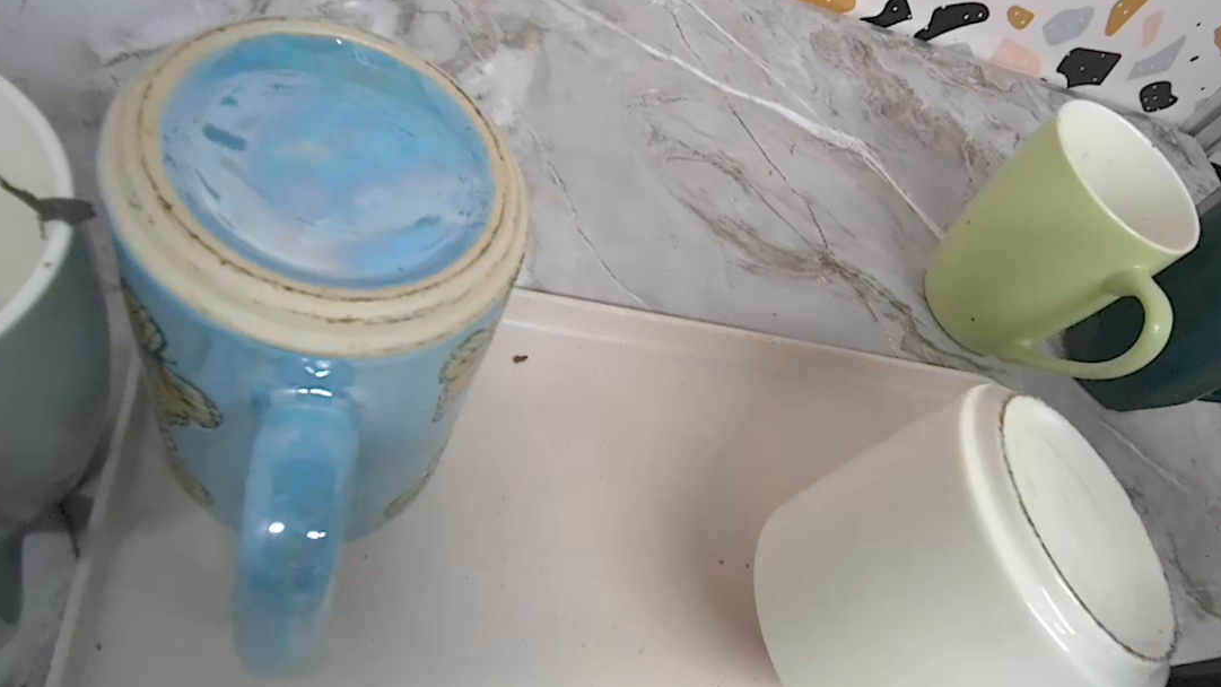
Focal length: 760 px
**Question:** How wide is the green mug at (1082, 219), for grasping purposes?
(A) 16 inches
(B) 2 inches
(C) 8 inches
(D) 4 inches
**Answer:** D

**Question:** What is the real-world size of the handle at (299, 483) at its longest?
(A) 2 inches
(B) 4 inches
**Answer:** A

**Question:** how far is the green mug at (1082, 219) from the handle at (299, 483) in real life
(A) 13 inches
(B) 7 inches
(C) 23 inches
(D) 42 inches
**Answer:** A

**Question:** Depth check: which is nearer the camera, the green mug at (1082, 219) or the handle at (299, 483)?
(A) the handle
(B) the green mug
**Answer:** A

